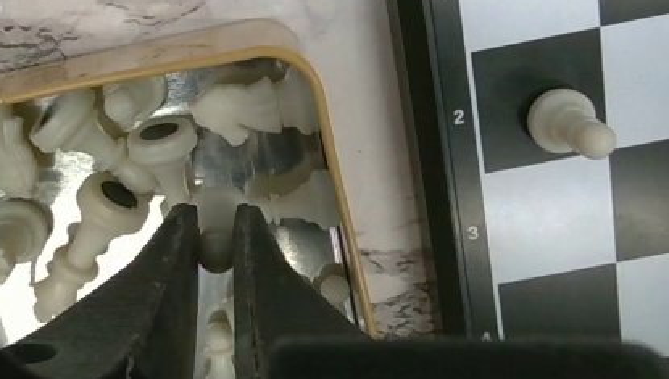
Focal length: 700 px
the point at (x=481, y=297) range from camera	19.6 cm
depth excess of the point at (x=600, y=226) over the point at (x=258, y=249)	7.8 cm
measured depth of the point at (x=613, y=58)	17.7 cm
